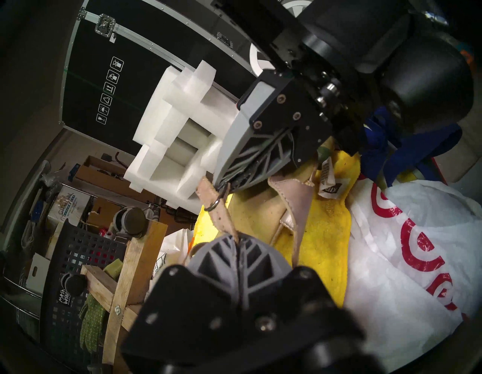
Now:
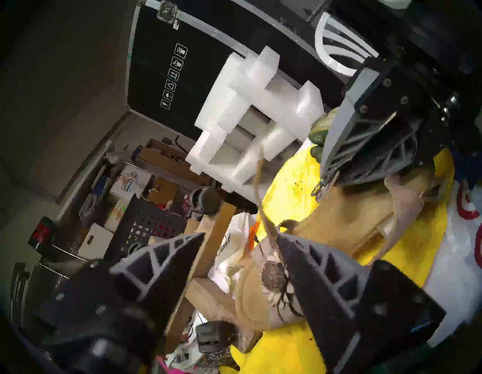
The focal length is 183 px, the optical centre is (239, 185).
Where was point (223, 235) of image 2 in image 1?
[156, 256]
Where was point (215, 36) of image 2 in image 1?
[152, 49]
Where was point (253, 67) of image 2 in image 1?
[188, 81]
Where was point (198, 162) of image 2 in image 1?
[138, 179]
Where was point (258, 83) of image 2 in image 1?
[194, 96]
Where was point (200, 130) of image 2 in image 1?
[139, 145]
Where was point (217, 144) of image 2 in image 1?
[157, 159]
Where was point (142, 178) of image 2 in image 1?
[80, 200]
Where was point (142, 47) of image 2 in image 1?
[78, 61]
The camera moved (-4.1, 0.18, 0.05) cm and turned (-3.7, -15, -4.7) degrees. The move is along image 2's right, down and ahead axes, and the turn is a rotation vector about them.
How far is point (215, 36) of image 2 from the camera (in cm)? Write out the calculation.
Match in image 1: (152, 49)
Lens distortion: too large to triangulate
Depth ≈ 85.4 cm
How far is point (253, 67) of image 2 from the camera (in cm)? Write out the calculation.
Match in image 1: (188, 81)
Lens distortion: too large to triangulate
Depth ≈ 71.0 cm
